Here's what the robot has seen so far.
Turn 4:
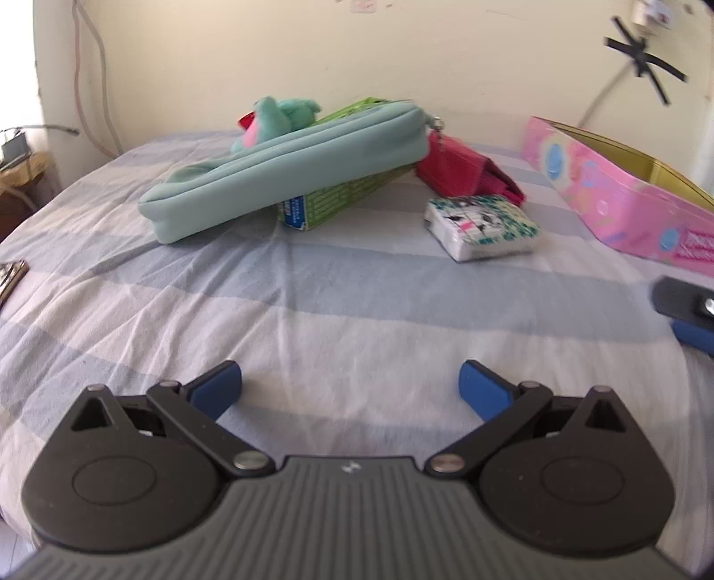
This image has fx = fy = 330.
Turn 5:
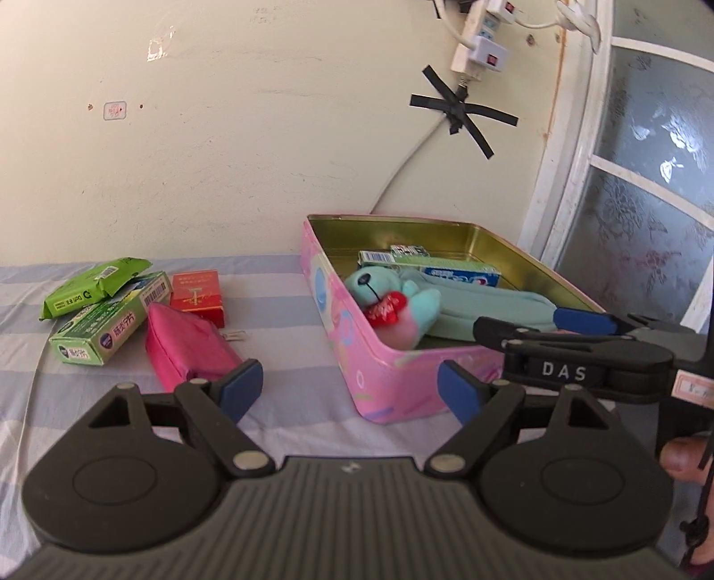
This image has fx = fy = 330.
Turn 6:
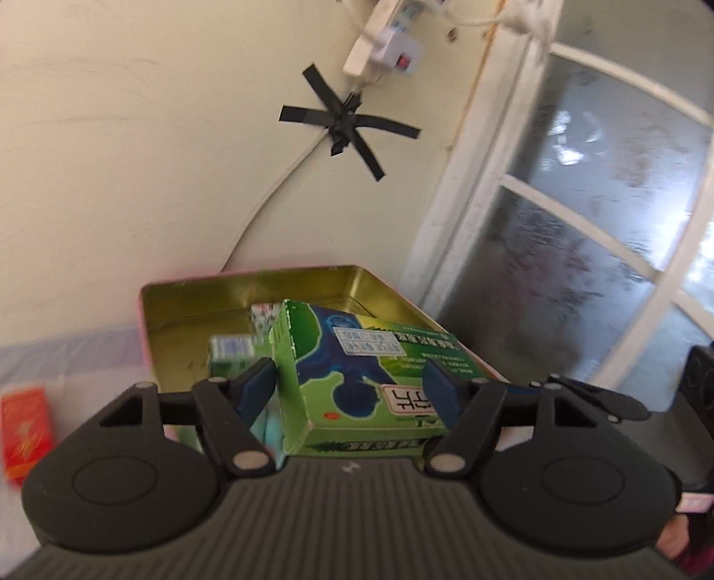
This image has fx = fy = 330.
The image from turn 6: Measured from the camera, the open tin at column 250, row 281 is 37.9 cm away.
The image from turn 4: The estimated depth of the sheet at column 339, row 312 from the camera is 17.4 cm.
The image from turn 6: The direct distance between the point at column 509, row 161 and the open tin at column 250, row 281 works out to 45.7 cm.
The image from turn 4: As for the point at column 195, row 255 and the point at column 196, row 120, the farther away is the point at column 196, row 120.
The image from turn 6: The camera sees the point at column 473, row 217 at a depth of 56.2 cm.
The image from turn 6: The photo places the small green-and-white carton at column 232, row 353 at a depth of 28.8 cm.
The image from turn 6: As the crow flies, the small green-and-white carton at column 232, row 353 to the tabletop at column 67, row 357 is 18.8 cm.
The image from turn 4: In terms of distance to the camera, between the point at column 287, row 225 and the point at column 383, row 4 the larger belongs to the point at column 383, row 4.
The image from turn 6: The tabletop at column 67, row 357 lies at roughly 24.6 cm from the camera.
